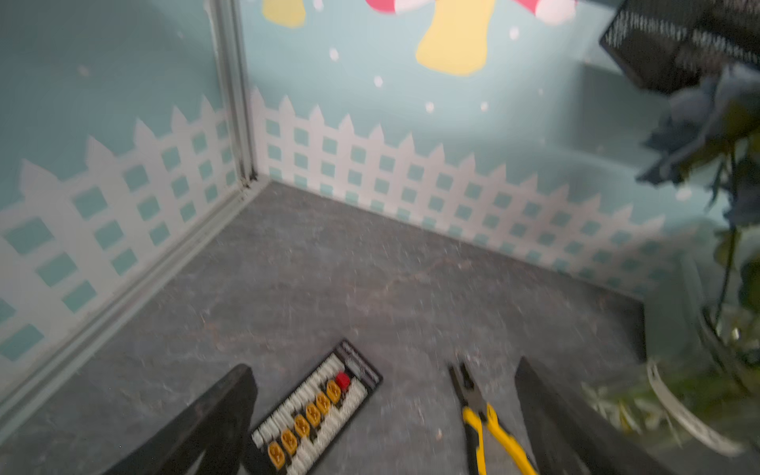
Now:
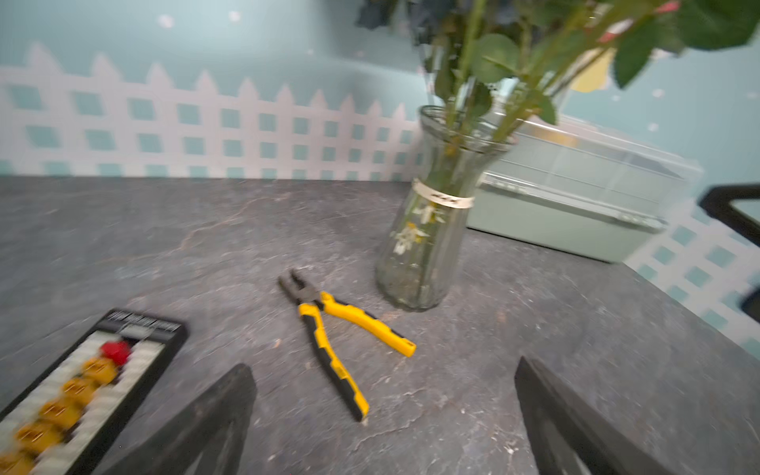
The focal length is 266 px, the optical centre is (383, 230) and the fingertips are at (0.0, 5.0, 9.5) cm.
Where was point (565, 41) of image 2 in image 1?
out of view
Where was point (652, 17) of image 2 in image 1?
out of view
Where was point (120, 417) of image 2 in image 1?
[337, 439]
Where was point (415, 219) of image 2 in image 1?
[632, 406]
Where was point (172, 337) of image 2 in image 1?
[374, 387]
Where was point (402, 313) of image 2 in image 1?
out of view
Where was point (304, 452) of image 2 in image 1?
out of view
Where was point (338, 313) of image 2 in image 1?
[499, 438]
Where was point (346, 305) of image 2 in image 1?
[508, 434]
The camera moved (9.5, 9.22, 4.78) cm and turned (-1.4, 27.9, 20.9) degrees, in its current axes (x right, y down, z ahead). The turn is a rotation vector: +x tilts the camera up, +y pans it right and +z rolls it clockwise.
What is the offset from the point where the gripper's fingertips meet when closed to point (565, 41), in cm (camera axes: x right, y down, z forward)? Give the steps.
In image 1: out of view, so can't triangulate
Depth ≈ 17.3 cm
Right of the camera ≈ 11.9 cm
Down from the camera ≈ -11.6 cm
From the fingertips = (right, down, depth) − fingertips = (11.9, -11.6, 17.3) − (0.0, 5.0, 9.5) = (11.9, -16.6, 7.8) cm
Would closing now pinch that exact spot? no
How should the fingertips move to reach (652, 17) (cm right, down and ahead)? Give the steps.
In image 1: out of view, so can't triangulate
Depth ≈ 14.3 cm
Right of the camera ≈ 14.5 cm
Down from the camera ≈ -10.8 cm
From the fingertips = (right, down, depth) − fingertips = (14.5, -10.8, 14.3) − (0.0, 5.0, 9.5) = (14.5, -15.8, 4.8) cm
Would closing now pinch that exact spot? no
